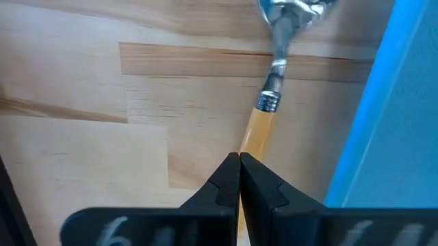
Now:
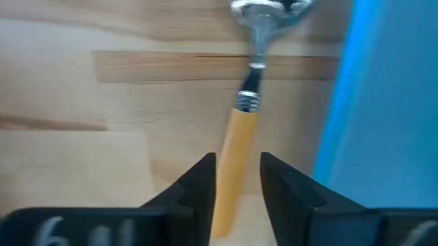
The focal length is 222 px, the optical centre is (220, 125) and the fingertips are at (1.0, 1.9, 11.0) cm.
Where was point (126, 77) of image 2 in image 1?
[150, 70]
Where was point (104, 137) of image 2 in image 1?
[124, 129]
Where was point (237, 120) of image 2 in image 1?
[256, 119]
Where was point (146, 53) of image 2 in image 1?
[172, 47]
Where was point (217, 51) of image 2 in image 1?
[241, 48]
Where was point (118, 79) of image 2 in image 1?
[141, 72]
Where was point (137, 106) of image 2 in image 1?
[159, 99]
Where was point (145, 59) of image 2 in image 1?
[170, 52]
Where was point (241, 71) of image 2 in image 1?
[264, 70]
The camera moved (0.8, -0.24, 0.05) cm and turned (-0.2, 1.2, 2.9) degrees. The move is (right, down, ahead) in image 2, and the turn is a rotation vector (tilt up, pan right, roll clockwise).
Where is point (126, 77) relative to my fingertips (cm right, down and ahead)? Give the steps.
Same point in image 1: (150, 70)
Lens distortion: small
Corrected for the turn = (150, 70) rotated by (0.2, -1.2, -2.9) degrees = (142, 73)
Disparity in x = 142 - 126 = 16 px
Pixels from centre = 142 - 220 = -78 px
Depth = (focal length * move right - pixels from centre * move ahead) / disparity = (222 * 0.8 - (-78) * 0.05) / 16 = (177.6 - (-3.9)) / 16 = 181.5 / 16 = 11.3 cm
Right of the camera = (x - centre x) * depth / focal length = (126 - 220) * 11.3 / 222 = -4.8 cm
Down from the camera = (y - centre y) * depth / focal length = (77 - 125) * 11.3 / 222 = -2.4 cm
From the fingertips = (right, down, depth) - fingertips = (-4.8, -2.4, 11.3) - (1.0, 1.9, 11.0) = (-5.8, -4.3, 0.3) cm
Is that point where the fingertips would close? no
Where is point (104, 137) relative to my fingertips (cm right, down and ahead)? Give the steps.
Same point in image 1: (124, 129)
Lens distortion: small
Corrected for the turn = (124, 129) rotated by (0.2, -1.2, -2.9) degrees = (119, 133)
Disparity in x = 119 - 104 = 15 px
Pixels from centre = 119 - 220 = -101 px
Depth = (focal length * move right - pixels from centre * move ahead) / disparity = (222 * 0.8 - (-101) * 0.05) / 15 = (177.6 - (-5.05)) / 15 = 182.65 / 15 = 12.2 cm
Right of the camera = (x - centre x) * depth / focal length = (104 - 220) * 12.2 / 222 = -6.4 cm
Down from the camera = (y - centre y) * depth / focal length = (137 - 125) * 12.2 / 222 = 0.7 cm
From the fingertips = (right, down, depth) - fingertips = (-6.4, 0.7, 12.2) - (1.0, 1.9, 11.0) = (-7.4, -1.2, 1.2) cm
Is that point where the fingertips would close? no
